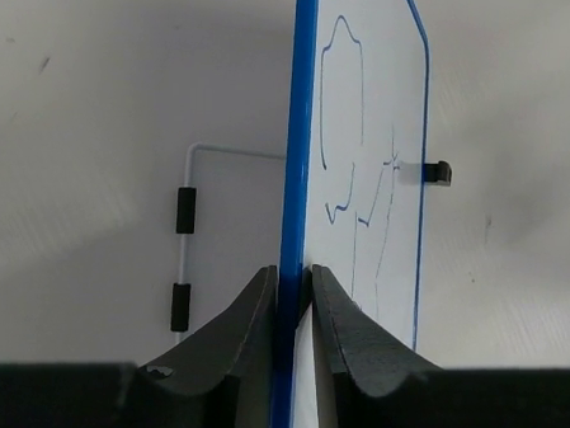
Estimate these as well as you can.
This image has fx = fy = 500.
| range to the surface at (265, 36) (centimetres) | 31.1 |
| the surface at (78, 354) depth from viewpoint (centimetres) | 27.4 |
| dist the surface at (76, 351) to the surface at (78, 354) (centimetres) | 0.2 |
| the surface at (180, 339) distance from lens (centimetres) | 29.4 |
| the surface at (359, 244) or the surface at (80, 149) in front | surface at (359, 244) |
| camera range to the surface at (432, 278) (centimetres) | 35.9 |
| the surface at (76, 351) depth estimate (centimetres) | 27.3 |
